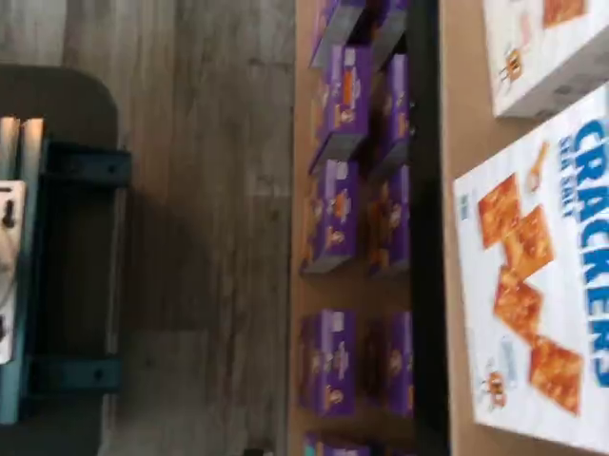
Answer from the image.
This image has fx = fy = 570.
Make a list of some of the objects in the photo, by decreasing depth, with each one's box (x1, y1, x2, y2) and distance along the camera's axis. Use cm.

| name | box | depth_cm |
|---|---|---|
| purple box | [372, 0, 408, 71] | 93.7 |
| purple box | [310, 0, 366, 67] | 91.8 |
| purple box | [368, 165, 410, 276] | 90.5 |
| purple box | [371, 54, 410, 180] | 90.3 |
| purple box | [309, 46, 372, 170] | 84.3 |
| purple box | [301, 161, 359, 274] | 81.5 |
| purple box | [387, 312, 414, 416] | 81.0 |
| purple box | [309, 310, 356, 416] | 77.9 |
| white cracker box | [484, 0, 609, 118] | 31.4 |
| white cracker box | [454, 86, 609, 454] | 26.9 |

